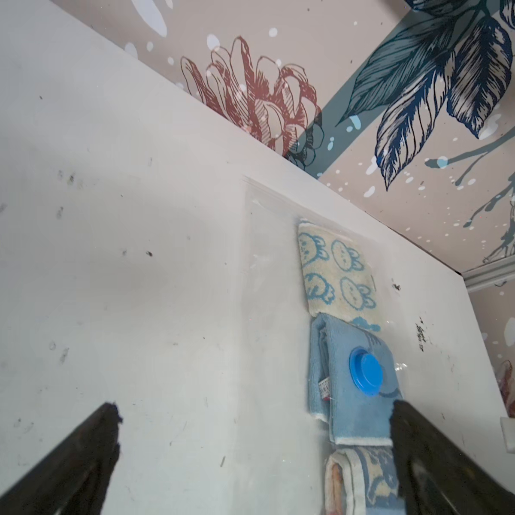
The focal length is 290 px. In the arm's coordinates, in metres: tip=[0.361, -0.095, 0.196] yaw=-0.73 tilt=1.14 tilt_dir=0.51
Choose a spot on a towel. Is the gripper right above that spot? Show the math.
Towel: at (356, 413)
Going straight down, the gripper lands at: (116, 433)
Gap right in the picture ≈ 0.247 m
Gap up in the picture ≈ 0.021 m
Picture right, in the arm's axes = (cos(yaw), sin(yaw)) = (cos(-0.73), sin(-0.73)) = (0.745, -0.667)
Picture up, in the arm's axes = (-sin(yaw), cos(yaw)) = (0.667, 0.745)
Move = gap right · picture right + gap up · picture up = 0.247 · (0.745, -0.667) + 0.021 · (0.667, 0.745) = (0.198, -0.149) m
Goal = tip + move = (0.361, -0.095) + (0.198, -0.149) = (0.559, -0.244) m
Distance to move = √(0.198² + (-0.149)²) = 0.248 m
Lined up (within 0.02 m)? 0.248 ≥ 0.02, so no
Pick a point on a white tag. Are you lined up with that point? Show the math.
White tag: at (325, 383)
Going straight down, the gripper lands at: (116, 433)
Gap right in the picture ≈ 0.210 m
Gap up in the picture ≈ 0.049 m
Picture right, in the arm's axes = (cos(yaw), sin(yaw)) = (cos(-0.73), sin(-0.73)) = (0.745, -0.667)
Picture up, in the arm's axes = (-sin(yaw), cos(yaw)) = (0.667, 0.745)
Move = gap right · picture right + gap up · picture up = 0.210 · (0.745, -0.667) + 0.049 · (0.667, 0.745) = (0.189, -0.104) m
Goal = tip + move = (0.361, -0.095) + (0.189, -0.104) = (0.550, -0.199) m
Distance to move = √(0.189² + (-0.104)²) = 0.216 m
Lined up (within 0.02 m)? 0.216 ≥ 0.02, so no
